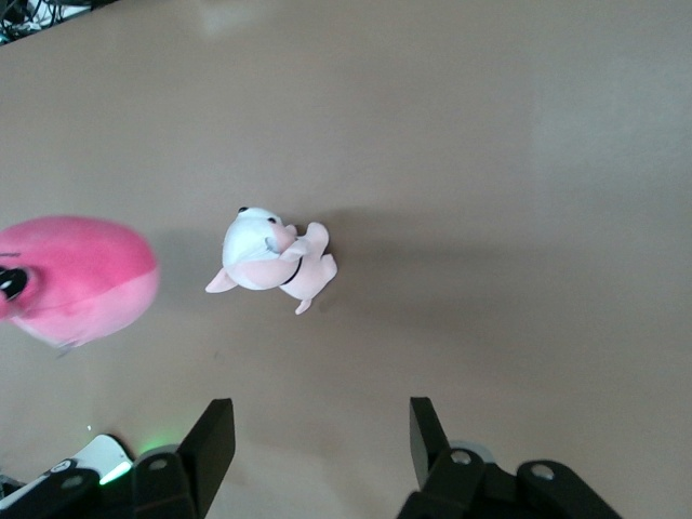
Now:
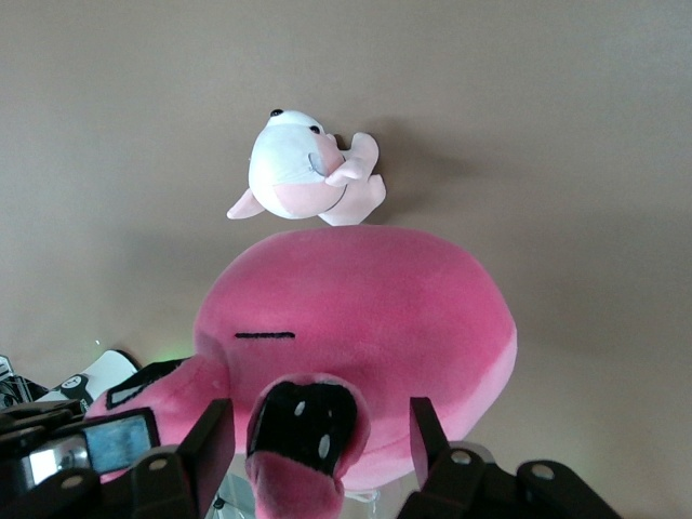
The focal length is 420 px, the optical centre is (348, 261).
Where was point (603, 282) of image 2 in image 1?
[513, 329]
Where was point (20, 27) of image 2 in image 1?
[52, 157]
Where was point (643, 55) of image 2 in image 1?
[504, 157]
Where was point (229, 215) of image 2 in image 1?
[208, 290]
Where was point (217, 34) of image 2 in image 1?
[204, 154]
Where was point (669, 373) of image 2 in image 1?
[579, 404]
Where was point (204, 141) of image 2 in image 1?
[193, 236]
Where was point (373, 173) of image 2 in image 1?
[325, 253]
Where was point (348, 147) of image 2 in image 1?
[304, 233]
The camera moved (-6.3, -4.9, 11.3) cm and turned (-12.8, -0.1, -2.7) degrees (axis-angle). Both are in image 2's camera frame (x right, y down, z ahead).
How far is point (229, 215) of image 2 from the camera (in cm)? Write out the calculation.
Match in image 1: (208, 290)
Lens distortion: small
With the camera's turn undone = (208, 290) rotated by (12.8, 0.1, 2.7) degrees = (208, 189)
Parallax in y = 189 - 215 = -26 px
Pixels from centre = 189 - 261 = -72 px
Depth = (focal length * move down - pixels from centre * move ahead) / parallax = (420 * (-4.9) - (-72) * 11.3) / (-26) = (-2058 - (-813.6)) / (-26) = -1244.4 / (-26) = 47.9 cm
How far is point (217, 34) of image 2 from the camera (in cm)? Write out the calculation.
Match in image 1: (204, 154)
Lens distortion: small
With the camera's turn undone = (204, 154) rotated by (12.8, 0.1, 2.7) degrees = (200, 39)
Parallax in x = 200 - 217 = -17 px
Pixels from centre = 200 - 348 = -148 px
Depth = (focal length * move right - pixels from centre * move ahead) / parallax = (420 * (-6.3) - (-148) * 11.3) / (-17) = (-2646 - (-1672.4)) / (-17) = -973.6 / (-17) = 57.3 cm
